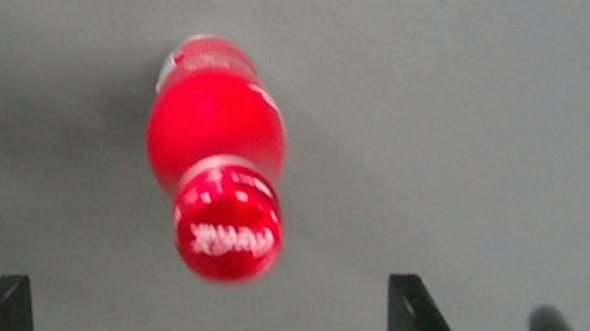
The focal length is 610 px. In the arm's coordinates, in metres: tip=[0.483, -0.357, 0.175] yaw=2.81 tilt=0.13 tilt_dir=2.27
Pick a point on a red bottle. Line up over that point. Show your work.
Red bottle: pixel (214, 130)
Spot straight below the gripper: (200, 257)
Offset right in the picture ≈ 0.007 m
Offset up in the picture ≈ 0.026 m
Picture right, in the arm's axes = (cos(yaw), sin(yaw)) = (cos(2.81), sin(2.81)) = (-0.946, 0.326)
Picture up, in the arm's axes = (-sin(yaw), cos(yaw)) = (-0.326, -0.946)
Move = offset right × picture right + offset up × picture up = 0.007 × (-0.946, 0.326) + 0.026 × (-0.326, -0.946) = (-0.015, -0.022) m
Target = tip + move = (0.483, -0.357) + (-0.015, -0.022) = (0.468, -0.379) m
Length of the move = √((-0.015)² + (-0.022)²) = 0.027 m
Lined up before moving (within 0.02 m)? 0.027 ≥ 0.02, so no
